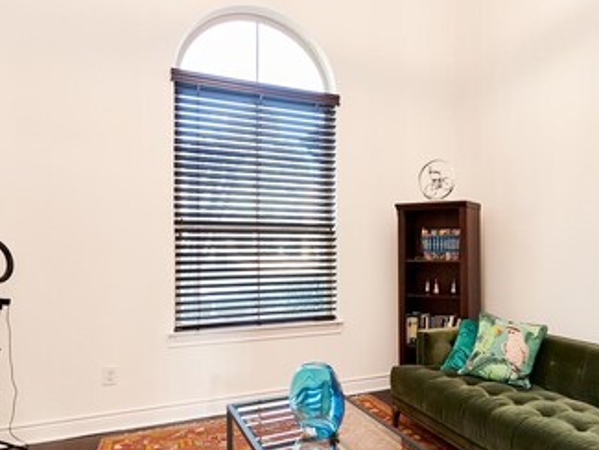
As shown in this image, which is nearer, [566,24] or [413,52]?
[566,24]

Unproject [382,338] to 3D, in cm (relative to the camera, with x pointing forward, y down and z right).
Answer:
(432, 99, 74)

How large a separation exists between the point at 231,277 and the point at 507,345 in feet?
6.99

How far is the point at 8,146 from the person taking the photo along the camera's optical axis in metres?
3.67

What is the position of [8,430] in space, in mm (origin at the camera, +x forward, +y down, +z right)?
(3594, 1278, -1726)

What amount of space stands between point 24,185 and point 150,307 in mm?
1076

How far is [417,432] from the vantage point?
3.19 m

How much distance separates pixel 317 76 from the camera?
14.3 feet

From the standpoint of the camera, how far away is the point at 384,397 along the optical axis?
399 cm

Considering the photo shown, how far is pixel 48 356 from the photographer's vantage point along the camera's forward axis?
367 centimetres

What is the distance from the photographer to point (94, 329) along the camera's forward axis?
375 centimetres

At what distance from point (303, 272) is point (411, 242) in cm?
95

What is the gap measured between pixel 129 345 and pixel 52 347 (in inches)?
17.1

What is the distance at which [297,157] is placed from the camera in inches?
166

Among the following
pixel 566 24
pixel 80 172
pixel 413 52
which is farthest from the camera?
pixel 413 52

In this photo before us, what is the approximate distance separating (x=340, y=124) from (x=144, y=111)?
1439 millimetres

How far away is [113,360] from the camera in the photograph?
3.78 m

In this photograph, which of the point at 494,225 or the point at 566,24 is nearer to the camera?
the point at 566,24

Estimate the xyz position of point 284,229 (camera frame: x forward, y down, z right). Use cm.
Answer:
(417, 4, -8)

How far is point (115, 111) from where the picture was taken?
151 inches

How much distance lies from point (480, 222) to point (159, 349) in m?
2.61

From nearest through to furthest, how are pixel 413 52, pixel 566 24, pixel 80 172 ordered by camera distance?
pixel 566 24 < pixel 80 172 < pixel 413 52
